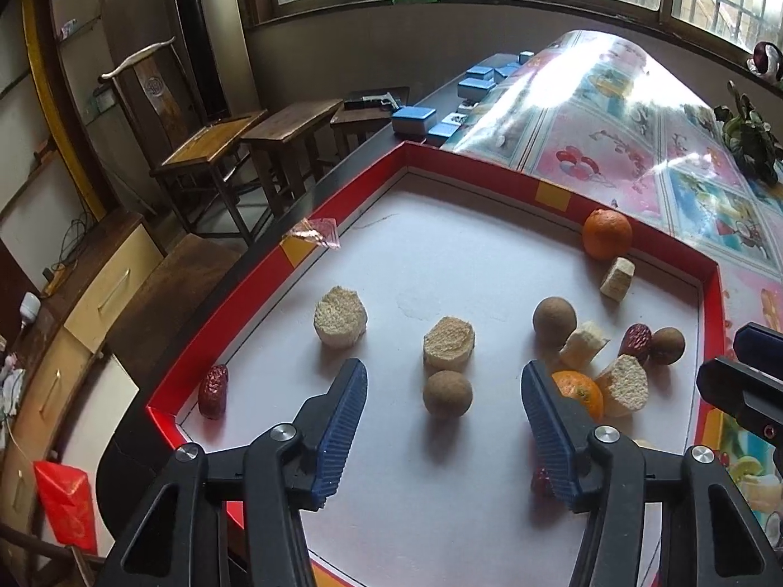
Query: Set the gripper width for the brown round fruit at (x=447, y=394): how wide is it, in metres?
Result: ~0.021m
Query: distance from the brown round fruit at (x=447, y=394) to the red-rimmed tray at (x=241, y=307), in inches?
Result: ~4.9in
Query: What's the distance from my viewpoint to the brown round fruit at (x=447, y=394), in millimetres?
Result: ~140mm
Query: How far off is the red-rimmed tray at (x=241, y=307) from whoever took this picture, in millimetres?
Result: ~170mm
